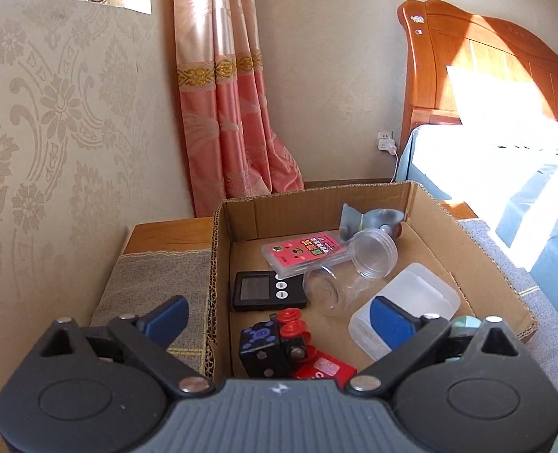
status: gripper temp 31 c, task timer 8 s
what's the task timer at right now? 8 s
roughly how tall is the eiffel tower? about 330 metres
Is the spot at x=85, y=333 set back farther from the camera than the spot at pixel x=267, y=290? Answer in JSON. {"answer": false}
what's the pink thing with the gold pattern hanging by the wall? it's a curtain.
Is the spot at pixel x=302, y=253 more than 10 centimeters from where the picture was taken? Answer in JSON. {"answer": true}
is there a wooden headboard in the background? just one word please yes
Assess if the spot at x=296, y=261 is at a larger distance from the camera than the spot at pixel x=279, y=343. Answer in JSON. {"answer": true}
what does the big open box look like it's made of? brown cardboard
